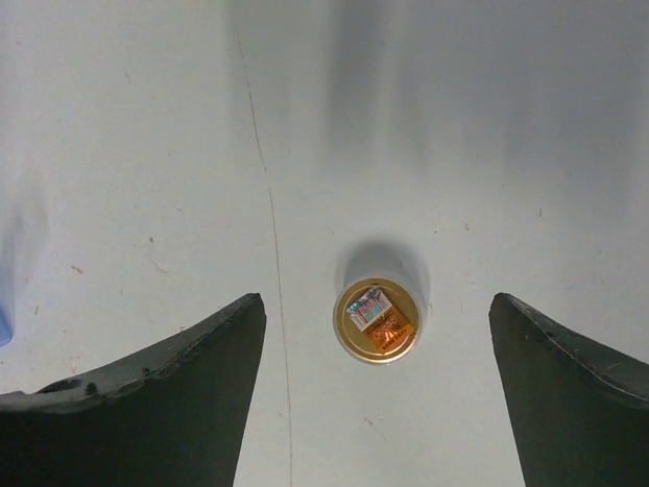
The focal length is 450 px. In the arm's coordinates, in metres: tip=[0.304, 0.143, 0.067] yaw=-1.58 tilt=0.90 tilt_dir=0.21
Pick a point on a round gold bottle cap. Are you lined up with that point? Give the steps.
Round gold bottle cap: at (377, 318)
Going straight down, the gripper lands at: (403, 291)
Gap right in the picture ≈ -0.011 m
Gap up in the picture ≈ -0.011 m
Picture right, in the arm's axes = (cos(yaw), sin(yaw)) = (cos(-1.58), sin(-1.58)) = (-0.009, -1.000)
Picture up, in the arm's axes = (-sin(yaw), cos(yaw)) = (1.000, -0.009)
Move = gap right · picture right + gap up · picture up = -0.011 · (-0.009, -1.000) + (-0.011) · (1.000, -0.009) = (-0.011, 0.011) m
Goal = tip + move = (0.304, 0.143) + (-0.011, 0.011) = (0.293, 0.154) m
Distance to move = √((-0.011)² + 0.011²) = 0.016 m
Lined up (within 0.02 m)? 0.016 < 0.02, so yes
